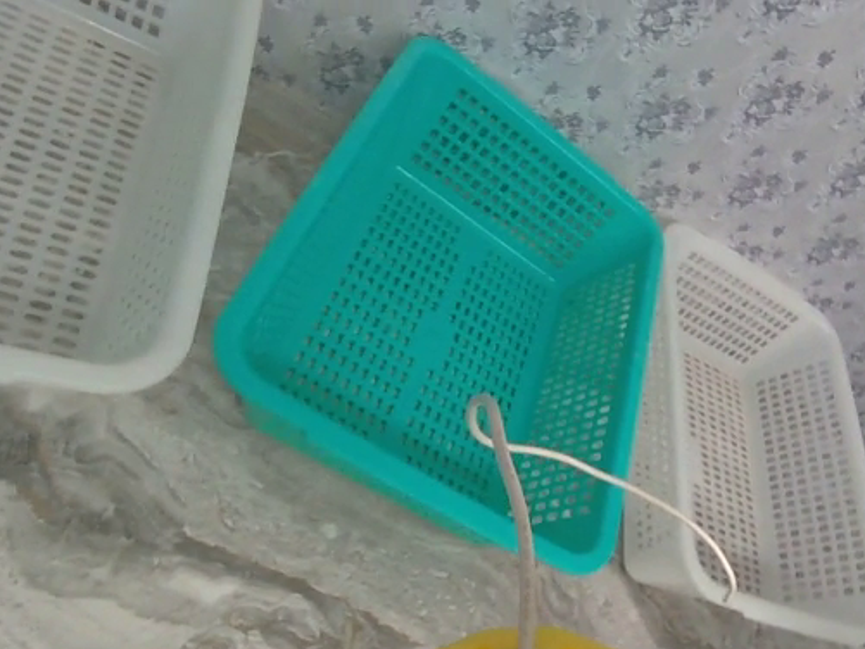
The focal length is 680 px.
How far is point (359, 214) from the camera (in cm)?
53.4
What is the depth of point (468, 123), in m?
0.553
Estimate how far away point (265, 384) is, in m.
0.329
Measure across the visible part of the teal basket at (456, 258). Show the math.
Physical size ≈ 25.8 cm
Edges: (299, 200), (633, 428)
Apparent size = √((633 - 299)² + (428 - 200)²) = 404 px
